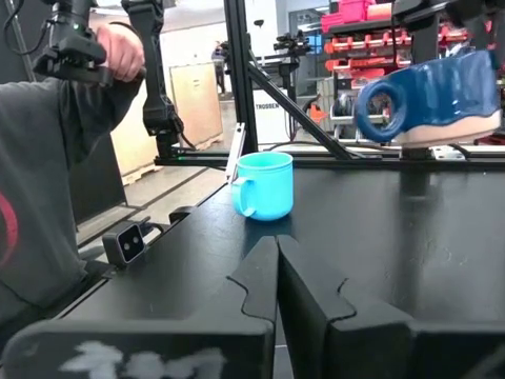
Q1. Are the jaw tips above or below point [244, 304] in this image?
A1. In the image, the jaw tips are above point [244, 304].

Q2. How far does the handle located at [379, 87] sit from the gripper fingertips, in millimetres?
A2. Close to 331 millimetres.

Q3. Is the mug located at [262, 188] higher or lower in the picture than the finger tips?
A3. The mug located at [262, 188] is higher in the picture.

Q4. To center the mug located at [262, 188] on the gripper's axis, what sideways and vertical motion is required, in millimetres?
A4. The sideways and vertical offset from the gripper's axis to the mug located at [262, 188] is 20 millimetres to the right and 117 millimetres down.

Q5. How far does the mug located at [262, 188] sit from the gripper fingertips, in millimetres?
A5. Close to 397 millimetres.

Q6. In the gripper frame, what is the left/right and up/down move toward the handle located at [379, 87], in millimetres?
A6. Go 142 millimetres to the right and 32 millimetres up.

